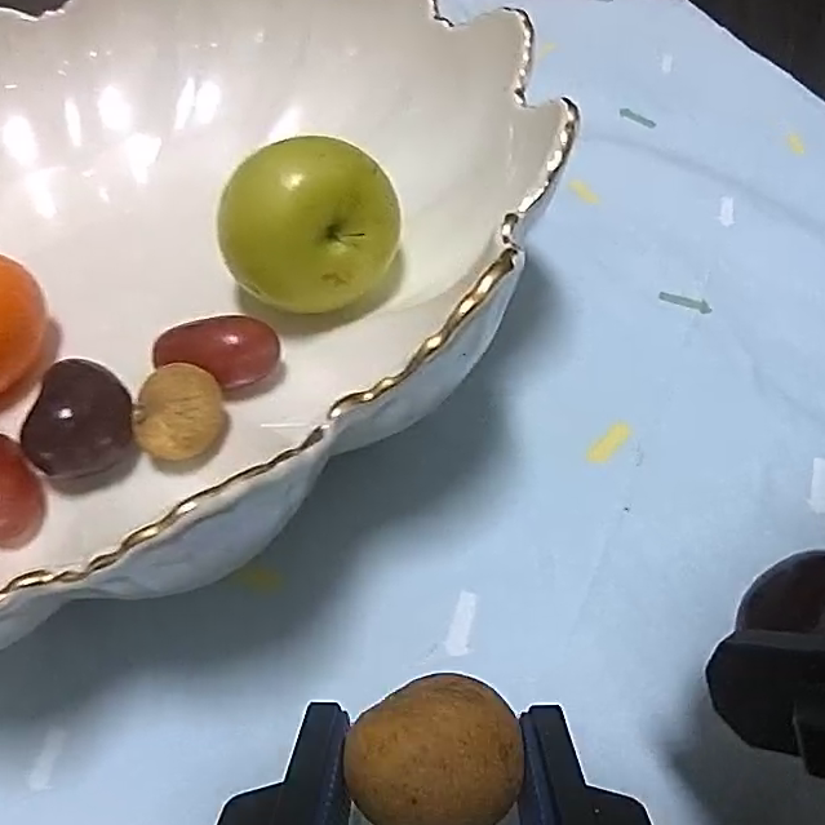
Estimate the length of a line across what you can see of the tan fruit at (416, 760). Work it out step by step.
Physical span ≈ 2.5 cm
Endpoints: (344, 760), (523, 760)
Span in the image = 523 - 344 = 179 px
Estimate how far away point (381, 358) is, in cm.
19.0
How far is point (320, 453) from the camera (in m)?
0.124
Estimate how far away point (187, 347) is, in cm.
18.7
